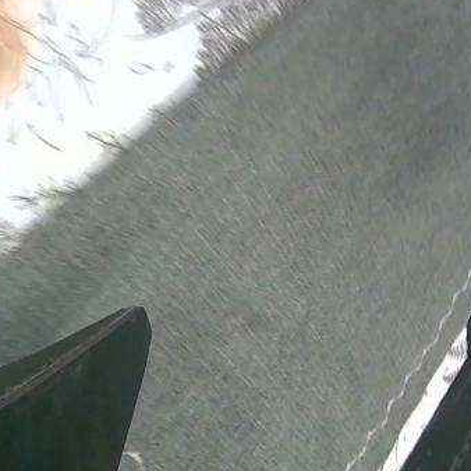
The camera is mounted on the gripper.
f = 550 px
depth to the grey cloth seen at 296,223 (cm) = 26.2
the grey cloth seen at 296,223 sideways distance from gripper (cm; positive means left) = 0.6
